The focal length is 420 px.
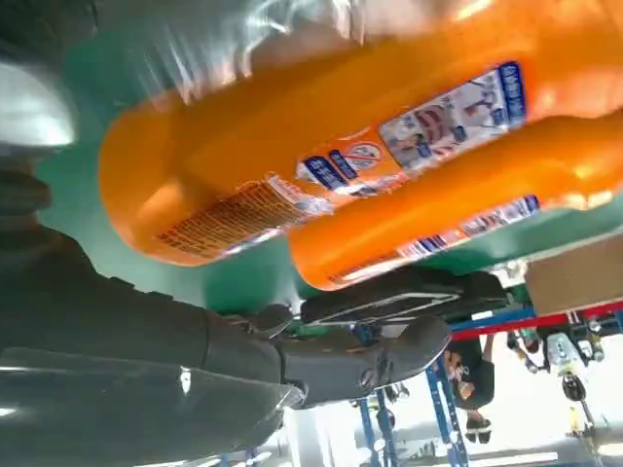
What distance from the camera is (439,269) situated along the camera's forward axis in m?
0.710

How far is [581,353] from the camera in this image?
2.680 m

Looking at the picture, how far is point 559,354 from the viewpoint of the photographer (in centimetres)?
272.6

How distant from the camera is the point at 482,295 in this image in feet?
2.571

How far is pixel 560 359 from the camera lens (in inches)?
107.14
